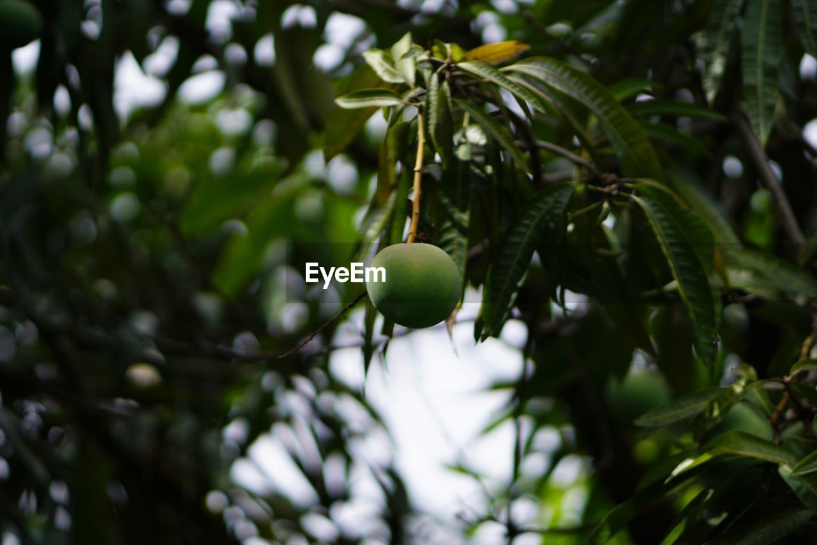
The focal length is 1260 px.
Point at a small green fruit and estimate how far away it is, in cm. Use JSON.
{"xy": [415, 285], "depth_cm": 90.2}
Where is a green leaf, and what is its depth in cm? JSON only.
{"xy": [685, 261], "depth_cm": 104.7}
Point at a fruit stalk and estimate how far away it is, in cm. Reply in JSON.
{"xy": [417, 180], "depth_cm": 93.5}
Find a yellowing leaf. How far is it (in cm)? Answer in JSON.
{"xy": [498, 52], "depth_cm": 110.8}
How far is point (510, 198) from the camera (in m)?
1.12
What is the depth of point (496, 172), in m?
1.08
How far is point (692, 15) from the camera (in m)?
1.34
